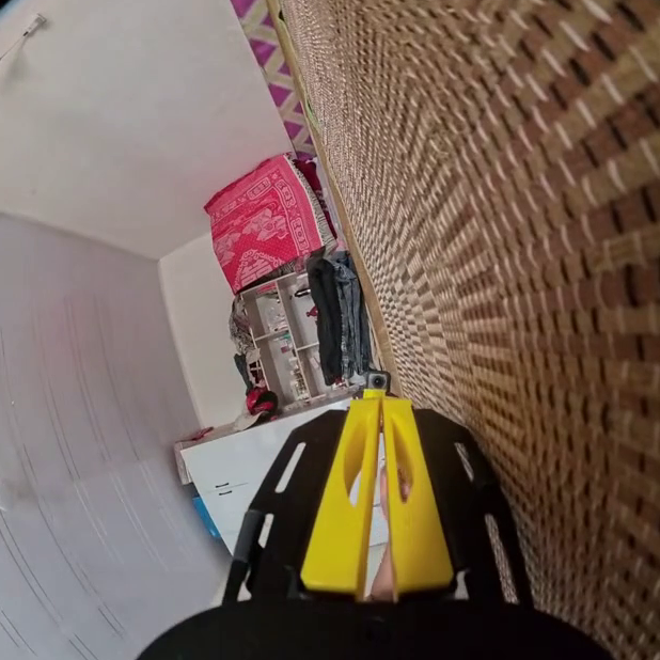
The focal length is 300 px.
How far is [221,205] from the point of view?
8.651ft

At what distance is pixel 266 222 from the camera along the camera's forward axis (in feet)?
8.21

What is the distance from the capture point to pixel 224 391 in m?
3.05

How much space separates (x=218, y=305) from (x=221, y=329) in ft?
0.79

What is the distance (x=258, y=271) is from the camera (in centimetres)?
258.9

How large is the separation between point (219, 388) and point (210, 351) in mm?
382

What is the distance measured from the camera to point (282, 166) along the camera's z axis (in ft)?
7.77

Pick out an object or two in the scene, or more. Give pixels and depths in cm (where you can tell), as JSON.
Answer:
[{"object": "mat", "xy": [637, 253]}, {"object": "white cabinet", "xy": [241, 477], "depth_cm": 238.1}]

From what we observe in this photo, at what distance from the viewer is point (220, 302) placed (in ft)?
10.16

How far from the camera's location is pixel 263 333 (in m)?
2.88

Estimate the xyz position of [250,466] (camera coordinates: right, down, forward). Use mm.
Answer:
(-709, 1101, 2371)

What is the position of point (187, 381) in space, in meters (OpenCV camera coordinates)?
(-1.563, 0.488, 3.146)

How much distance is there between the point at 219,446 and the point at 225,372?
2.814 feet

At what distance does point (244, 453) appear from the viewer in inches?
93.53
